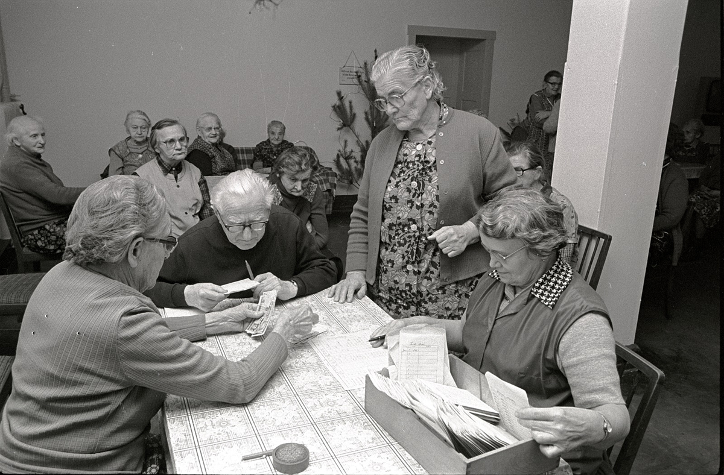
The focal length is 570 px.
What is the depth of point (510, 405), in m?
1.509
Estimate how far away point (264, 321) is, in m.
2.402
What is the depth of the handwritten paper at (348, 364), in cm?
217.4
